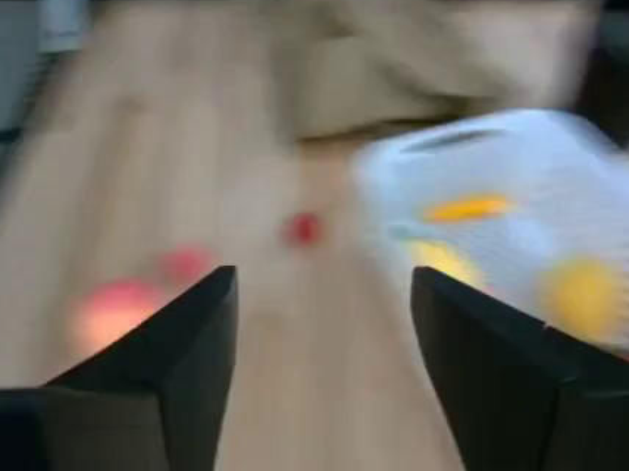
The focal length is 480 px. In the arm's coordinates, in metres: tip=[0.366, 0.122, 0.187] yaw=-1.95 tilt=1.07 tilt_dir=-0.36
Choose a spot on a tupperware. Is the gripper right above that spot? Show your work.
Tupperware: at (529, 222)
Going straight down, the gripper lands: below the picture
Error right in the picture ≈ 0.163 m
Error up in the picture ≈ 0.166 m
Picture right, in the arm's axes = (cos(yaw), sin(yaw)) = (cos(-1.95), sin(-1.95)) = (-0.370, -0.929)
Picture up, in the arm's axes = (-sin(yaw), cos(yaw)) = (0.929, -0.370)
Move = error right · picture right + error up · picture up = 0.163 · (-0.370, -0.929) + 0.166 · (0.929, -0.370) = (0.094, -0.213) m
New position = tip + move = (0.366, 0.122) + (0.094, -0.213) = (0.460, -0.091) m
Distance to move = √(0.094² + (-0.213)²) = 0.233 m
Lined up (within 0.02 m)? 0.233 ≥ 0.02, so no
